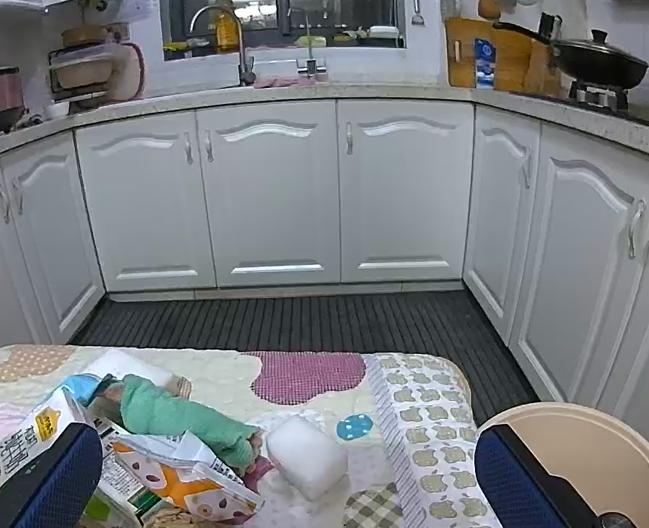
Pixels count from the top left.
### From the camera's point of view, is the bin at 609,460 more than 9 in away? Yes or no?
Yes.

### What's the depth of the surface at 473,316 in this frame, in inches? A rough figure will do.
58 in.

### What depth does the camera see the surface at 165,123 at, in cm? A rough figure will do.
136 cm.

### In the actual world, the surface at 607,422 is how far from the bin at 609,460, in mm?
51 mm.

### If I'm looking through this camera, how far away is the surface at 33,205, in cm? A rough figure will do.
110 cm.

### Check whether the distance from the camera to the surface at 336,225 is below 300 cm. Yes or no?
Yes.

